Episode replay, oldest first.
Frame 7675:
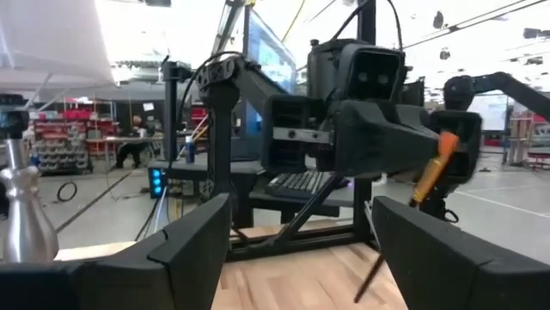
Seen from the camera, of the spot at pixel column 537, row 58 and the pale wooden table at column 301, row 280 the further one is the spot at pixel column 537, row 58.
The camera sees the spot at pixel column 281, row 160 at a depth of 8.8 in.
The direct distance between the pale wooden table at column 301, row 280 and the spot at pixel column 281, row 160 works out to 15.7 in.
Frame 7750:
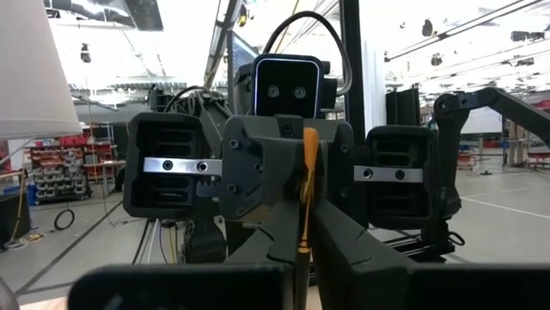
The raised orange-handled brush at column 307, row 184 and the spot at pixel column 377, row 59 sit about 193.6 in from each other.
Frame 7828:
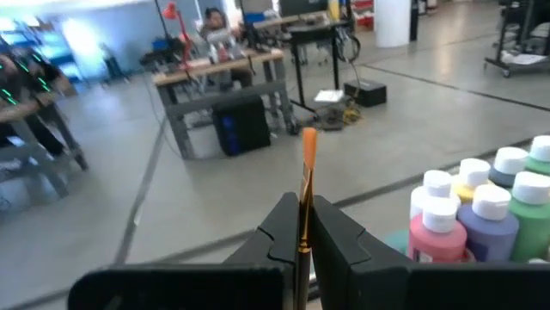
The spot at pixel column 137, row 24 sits 185.3 in from the camera.
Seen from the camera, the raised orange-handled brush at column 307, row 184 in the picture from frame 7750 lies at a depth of 3.8 in.
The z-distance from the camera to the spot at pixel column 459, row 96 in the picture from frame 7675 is 27.5 in.
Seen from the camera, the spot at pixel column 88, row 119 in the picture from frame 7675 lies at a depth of 200.0 in.
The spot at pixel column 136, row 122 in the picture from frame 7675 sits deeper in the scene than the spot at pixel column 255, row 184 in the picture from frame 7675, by 167.7 in.
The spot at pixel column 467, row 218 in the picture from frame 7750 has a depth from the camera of 121.3 in.
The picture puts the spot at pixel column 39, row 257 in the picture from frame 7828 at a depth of 73.4 in.
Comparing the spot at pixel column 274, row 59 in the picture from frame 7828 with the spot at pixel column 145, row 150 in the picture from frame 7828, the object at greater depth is the spot at pixel column 145, row 150 in the picture from frame 7828.
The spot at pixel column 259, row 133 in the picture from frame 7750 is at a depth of 6.0 in.
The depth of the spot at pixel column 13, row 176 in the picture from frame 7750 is 158.1 in.
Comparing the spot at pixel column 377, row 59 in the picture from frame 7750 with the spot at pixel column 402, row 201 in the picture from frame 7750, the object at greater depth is the spot at pixel column 377, row 59 in the picture from frame 7750.
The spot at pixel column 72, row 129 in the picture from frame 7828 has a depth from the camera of 167.1 in.
